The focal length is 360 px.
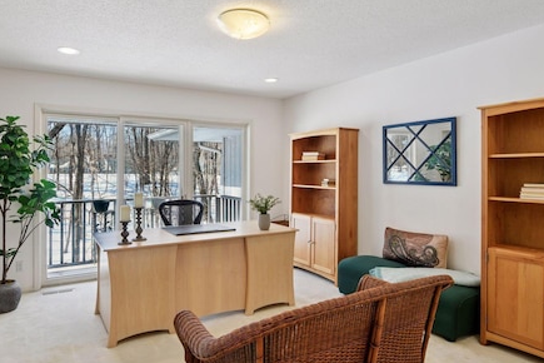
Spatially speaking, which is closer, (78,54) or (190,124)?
(78,54)

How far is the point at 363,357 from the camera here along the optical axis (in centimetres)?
181

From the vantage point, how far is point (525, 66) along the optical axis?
10.3ft

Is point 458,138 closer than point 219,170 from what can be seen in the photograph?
Yes

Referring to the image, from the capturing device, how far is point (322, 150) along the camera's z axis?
516cm

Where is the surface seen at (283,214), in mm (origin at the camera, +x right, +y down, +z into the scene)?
(155, 517, 5804)

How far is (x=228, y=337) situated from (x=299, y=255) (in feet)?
11.9

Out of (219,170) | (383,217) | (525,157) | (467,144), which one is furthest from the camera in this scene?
(219,170)

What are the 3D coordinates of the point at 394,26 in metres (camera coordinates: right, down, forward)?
(0.97, -1.24, 3.00)

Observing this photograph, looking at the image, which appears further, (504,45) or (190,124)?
(190,124)

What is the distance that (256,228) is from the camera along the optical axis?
372 cm

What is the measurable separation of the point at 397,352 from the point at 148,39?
2929 millimetres

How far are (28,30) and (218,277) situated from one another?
2638 mm

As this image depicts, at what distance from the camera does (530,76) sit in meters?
3.11

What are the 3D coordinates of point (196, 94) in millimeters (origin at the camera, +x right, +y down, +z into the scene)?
(-1074, -1233, 5044)

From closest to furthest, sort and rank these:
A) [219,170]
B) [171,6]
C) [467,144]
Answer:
1. [171,6]
2. [467,144]
3. [219,170]

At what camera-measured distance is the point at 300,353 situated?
1.58m

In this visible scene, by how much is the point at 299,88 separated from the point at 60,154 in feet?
10.7

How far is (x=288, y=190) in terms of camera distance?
19.0 feet

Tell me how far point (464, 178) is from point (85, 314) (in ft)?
12.4

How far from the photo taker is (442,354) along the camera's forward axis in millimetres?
2883

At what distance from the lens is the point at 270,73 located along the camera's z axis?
427 centimetres

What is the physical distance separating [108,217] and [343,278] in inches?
125
